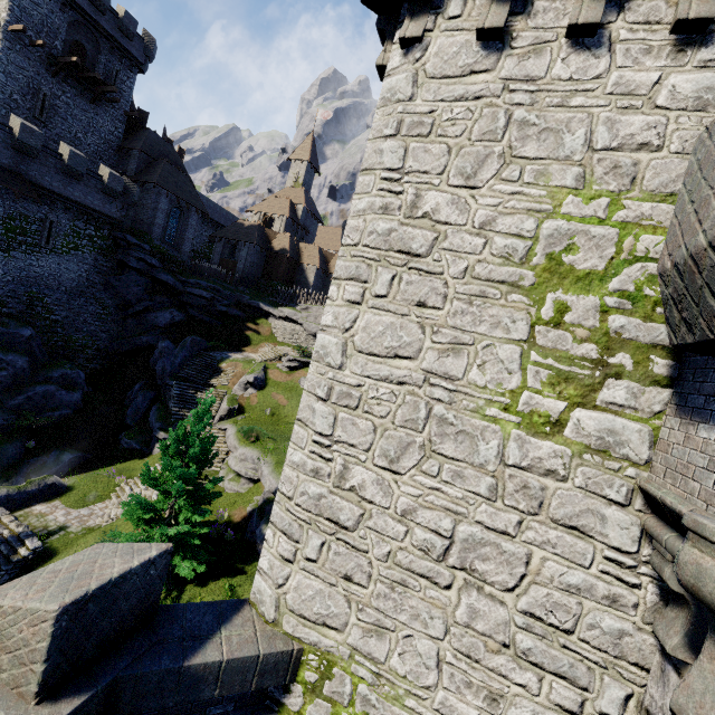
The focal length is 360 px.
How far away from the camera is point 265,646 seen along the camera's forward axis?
4.61m

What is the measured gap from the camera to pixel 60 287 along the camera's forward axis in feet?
95.4

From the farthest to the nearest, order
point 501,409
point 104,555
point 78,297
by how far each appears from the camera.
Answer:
point 78,297 → point 104,555 → point 501,409

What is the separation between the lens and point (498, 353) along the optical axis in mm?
4160

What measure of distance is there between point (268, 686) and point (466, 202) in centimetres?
662

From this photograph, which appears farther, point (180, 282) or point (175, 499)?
point (180, 282)

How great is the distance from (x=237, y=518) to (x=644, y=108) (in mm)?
19560

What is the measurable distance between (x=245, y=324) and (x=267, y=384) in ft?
37.8

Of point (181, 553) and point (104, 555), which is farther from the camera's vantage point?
point (181, 553)

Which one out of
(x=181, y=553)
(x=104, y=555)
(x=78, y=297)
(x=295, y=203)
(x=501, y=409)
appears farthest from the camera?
(x=295, y=203)

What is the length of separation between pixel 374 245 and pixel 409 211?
0.60 metres

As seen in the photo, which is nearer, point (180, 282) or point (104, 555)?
point (104, 555)

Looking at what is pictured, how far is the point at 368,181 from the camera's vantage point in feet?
16.1

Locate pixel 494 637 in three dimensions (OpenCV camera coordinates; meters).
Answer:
(1.54, 3.15, 4.02)

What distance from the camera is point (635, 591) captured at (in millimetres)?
3631

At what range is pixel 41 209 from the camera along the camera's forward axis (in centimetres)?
2664

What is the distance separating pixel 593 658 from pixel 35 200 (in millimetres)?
37175

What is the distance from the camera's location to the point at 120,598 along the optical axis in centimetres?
394

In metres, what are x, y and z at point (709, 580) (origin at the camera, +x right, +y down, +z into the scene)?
(2.22, 1.40, 2.25)

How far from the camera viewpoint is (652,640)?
11.7 ft

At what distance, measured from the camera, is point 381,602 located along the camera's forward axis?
445cm

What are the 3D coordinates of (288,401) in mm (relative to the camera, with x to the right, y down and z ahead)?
(-5558, 3570, 28922)

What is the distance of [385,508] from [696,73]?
5.82 meters
